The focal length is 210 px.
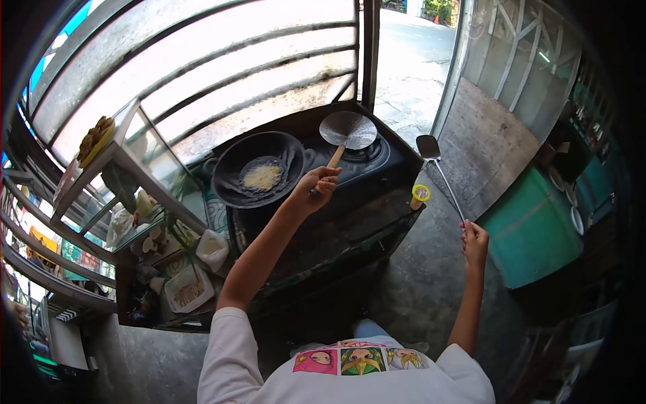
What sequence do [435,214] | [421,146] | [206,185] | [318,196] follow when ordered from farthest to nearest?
[435,214]
[206,185]
[421,146]
[318,196]

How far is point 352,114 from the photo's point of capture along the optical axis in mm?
618

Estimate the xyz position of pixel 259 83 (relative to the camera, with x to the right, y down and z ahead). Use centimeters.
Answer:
(-20.9, -47.5, 66.7)

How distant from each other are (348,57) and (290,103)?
33.1 cm

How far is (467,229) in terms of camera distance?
0.362 metres

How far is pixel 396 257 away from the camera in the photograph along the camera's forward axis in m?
1.432

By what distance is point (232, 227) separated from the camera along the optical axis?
2.701 feet

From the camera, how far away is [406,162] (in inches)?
31.53

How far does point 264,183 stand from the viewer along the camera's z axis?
0.760m

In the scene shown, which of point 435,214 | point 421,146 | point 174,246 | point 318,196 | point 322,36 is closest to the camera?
point 318,196

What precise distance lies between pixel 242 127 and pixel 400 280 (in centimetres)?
140.6

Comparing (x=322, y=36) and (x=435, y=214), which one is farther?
(x=435, y=214)

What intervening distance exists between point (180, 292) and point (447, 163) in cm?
196.0

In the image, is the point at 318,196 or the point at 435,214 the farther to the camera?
the point at 435,214

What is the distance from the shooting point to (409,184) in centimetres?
80.2

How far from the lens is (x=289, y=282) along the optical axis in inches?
28.40

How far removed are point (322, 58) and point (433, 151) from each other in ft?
1.861

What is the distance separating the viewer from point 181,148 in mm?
716

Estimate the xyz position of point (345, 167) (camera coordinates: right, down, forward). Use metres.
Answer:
(0.199, -0.264, 1.317)

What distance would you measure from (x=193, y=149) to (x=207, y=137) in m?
0.080

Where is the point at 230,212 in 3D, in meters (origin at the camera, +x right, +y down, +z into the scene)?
(-0.361, 0.019, 0.838)

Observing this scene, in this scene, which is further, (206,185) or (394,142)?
(206,185)

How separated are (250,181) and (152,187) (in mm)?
404
